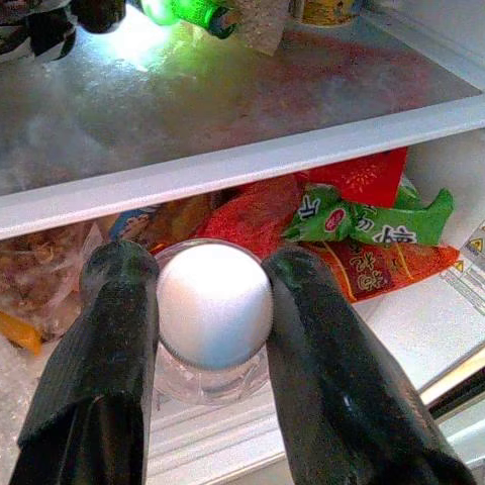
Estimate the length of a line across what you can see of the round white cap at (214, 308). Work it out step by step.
Physical span ≈ 2.8 cm
Edge pixels: (210, 243), (219, 369)
Apparent span = sqrt((219 - 210)^2 + (369 - 243)^2) = 126 px
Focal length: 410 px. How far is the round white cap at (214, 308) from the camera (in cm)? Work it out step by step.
Distance from the camera = focal length * physical span / apparent span = 410 * 2.8 / 126 = 9.1 cm
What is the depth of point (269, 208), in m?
0.36
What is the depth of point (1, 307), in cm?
32.0
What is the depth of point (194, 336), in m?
0.09
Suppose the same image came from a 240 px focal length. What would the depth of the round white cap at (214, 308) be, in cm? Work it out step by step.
Distance from the camera = focal length * physical span / apparent span = 240 * 2.8 / 126 = 5.3 cm
